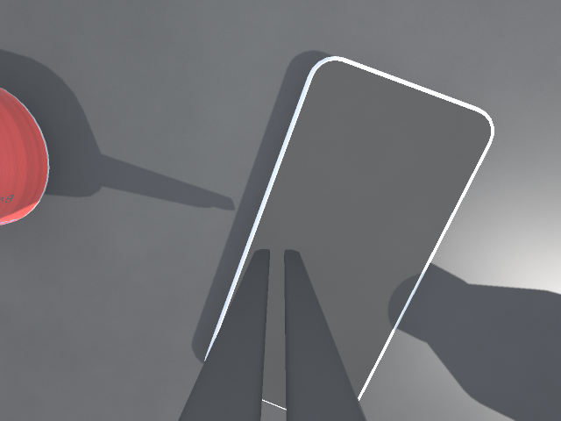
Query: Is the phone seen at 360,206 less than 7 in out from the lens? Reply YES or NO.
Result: YES
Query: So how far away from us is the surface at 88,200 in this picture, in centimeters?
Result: about 13.6 cm
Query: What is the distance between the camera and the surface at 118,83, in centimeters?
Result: about 12.5 cm
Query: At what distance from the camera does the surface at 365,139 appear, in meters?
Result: about 0.112 m
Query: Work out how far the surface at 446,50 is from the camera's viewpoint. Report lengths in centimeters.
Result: about 11.1 cm
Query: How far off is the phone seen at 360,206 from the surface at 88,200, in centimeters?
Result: about 12.6 cm
